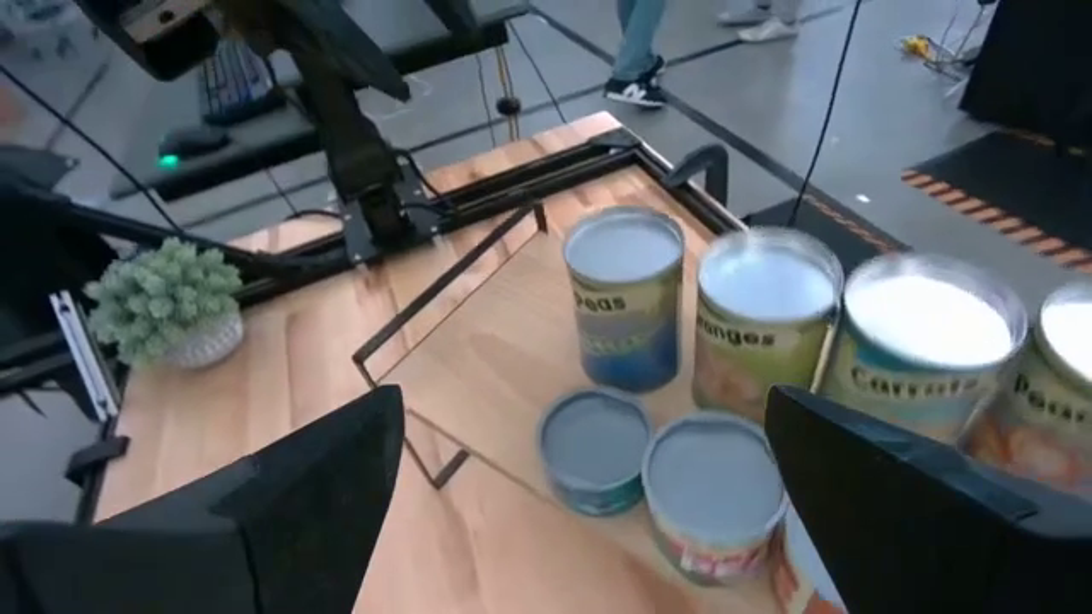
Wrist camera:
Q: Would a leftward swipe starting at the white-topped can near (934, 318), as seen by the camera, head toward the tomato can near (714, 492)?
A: yes
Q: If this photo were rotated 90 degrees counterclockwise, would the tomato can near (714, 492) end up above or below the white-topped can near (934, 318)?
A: below
